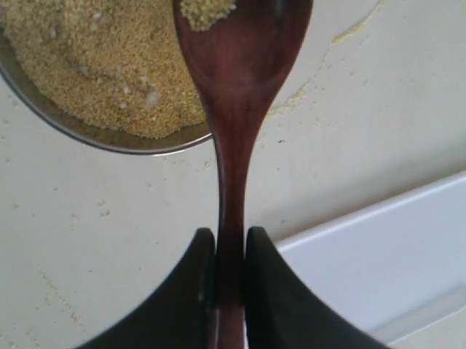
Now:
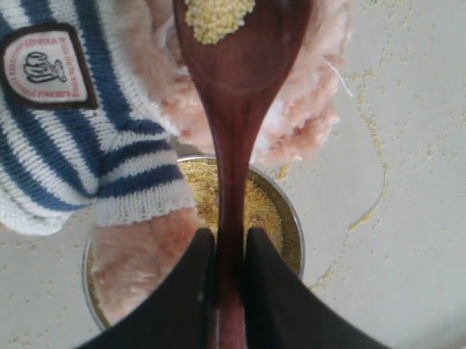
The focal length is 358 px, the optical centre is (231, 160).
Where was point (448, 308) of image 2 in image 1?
[412, 149]
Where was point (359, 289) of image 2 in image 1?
[328, 116]
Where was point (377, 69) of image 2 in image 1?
out of view
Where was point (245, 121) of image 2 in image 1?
moved
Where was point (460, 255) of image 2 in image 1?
[439, 93]
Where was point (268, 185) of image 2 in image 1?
out of view
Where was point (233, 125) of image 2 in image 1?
moved
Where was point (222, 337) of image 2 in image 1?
moved
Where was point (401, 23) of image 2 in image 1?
out of view
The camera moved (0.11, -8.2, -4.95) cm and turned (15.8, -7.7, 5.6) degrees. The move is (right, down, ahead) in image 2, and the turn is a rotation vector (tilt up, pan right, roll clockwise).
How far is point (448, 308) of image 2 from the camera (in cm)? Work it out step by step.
Same point in image 1: (412, 149)
Lens distortion: small
Corrected for the turn = (412, 149) rotated by (-15.8, 7.7, -5.6) degrees = (486, 230)
Shift in y = 230 - 308 = -78 px
Pixels from centre = 230 - 160 = 70 px
Depth = (focal length × move down - pixels from centre × move ahead) / shift = (358 × (-8.2) - 70 × (-4.95)) / (-78) = (-2935.6 - (-346.5)) / (-78) = -2589.1 / (-78) = 33.2 cm
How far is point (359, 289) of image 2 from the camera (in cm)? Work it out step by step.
Same point in image 1: (328, 116)
Lens distortion: small
Corrected for the turn = (328, 116) rotated by (-15.8, 7.7, -5.6) degrees = (382, 203)
Shift in y = 203 - 289 = -86 px
Pixels from centre = 203 - 160 = 43 px
Depth = (focal length × move down - pixels from centre × move ahead) / shift = (358 × (-8.2) - 43 × (-4.95)) / (-86) = (-2935.6 - (-212.85)) / (-86) = -2722.75 / (-86) = 31.7 cm
